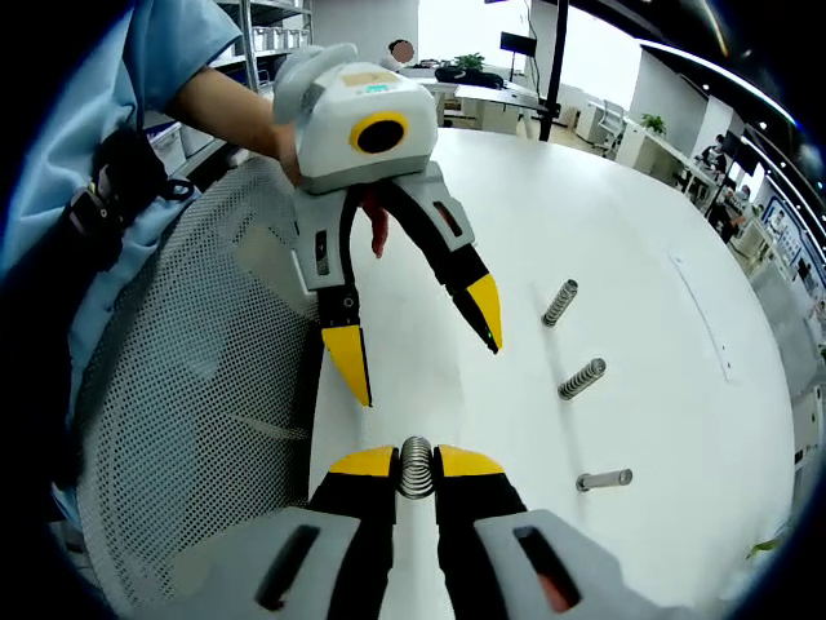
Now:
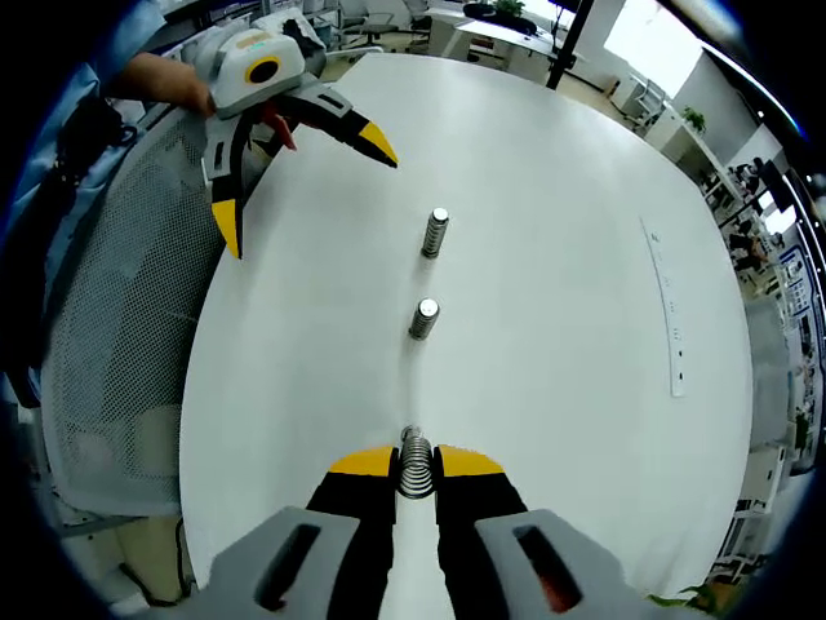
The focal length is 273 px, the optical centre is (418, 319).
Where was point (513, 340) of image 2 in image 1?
[626, 378]
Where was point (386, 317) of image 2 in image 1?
[536, 386]
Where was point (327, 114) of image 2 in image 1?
moved
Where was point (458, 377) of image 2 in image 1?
[602, 421]
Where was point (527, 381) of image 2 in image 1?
[643, 407]
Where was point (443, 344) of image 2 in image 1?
[584, 397]
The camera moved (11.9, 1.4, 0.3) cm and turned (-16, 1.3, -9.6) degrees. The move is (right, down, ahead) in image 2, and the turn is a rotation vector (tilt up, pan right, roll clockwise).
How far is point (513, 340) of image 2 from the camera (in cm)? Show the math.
Match in image 1: (626, 378)
Lens distortion: too large to triangulate
Depth ~ 23.4 cm
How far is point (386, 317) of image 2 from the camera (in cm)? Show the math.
Match in image 1: (536, 386)
Lens distortion: too large to triangulate
Depth ~ 22.8 cm
